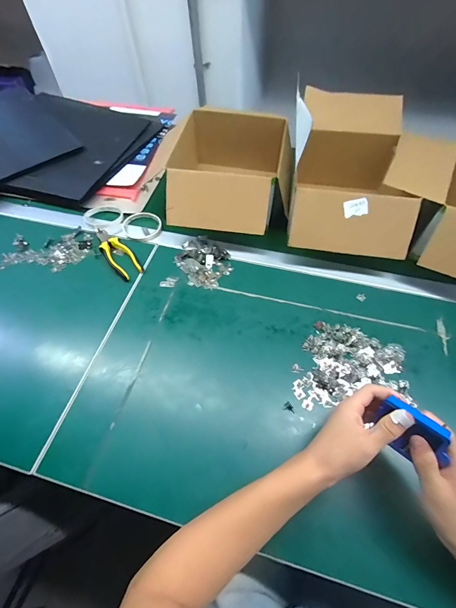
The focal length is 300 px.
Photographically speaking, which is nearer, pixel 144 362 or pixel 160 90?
pixel 144 362

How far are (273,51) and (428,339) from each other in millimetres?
1551

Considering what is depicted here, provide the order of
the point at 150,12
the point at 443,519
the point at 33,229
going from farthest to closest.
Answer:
1. the point at 150,12
2. the point at 33,229
3. the point at 443,519

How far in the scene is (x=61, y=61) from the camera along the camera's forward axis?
3.793ft

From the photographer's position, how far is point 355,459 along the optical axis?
1.041 ft

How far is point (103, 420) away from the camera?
453 millimetres

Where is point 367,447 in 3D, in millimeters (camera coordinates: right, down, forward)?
(148, 152, 316)

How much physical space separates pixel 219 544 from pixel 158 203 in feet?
2.135

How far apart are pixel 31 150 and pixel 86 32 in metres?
0.656

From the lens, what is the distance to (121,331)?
535mm

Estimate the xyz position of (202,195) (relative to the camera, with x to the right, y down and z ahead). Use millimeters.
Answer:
(-47, -202, 557)

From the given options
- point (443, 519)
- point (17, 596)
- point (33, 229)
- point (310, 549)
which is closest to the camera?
point (443, 519)

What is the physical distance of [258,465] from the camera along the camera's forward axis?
0.423m

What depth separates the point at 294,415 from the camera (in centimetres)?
44.8

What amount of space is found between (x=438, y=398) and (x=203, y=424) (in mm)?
360

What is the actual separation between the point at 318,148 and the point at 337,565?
757 millimetres

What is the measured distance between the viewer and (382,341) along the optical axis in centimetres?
50.7

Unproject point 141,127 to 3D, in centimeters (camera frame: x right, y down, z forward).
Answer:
(-24.0, -49.1, 83.0)

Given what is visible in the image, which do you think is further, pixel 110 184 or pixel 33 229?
pixel 110 184

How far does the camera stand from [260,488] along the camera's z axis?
0.342 metres

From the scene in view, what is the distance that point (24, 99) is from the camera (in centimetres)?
90.0

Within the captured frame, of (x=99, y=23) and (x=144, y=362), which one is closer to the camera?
(x=144, y=362)
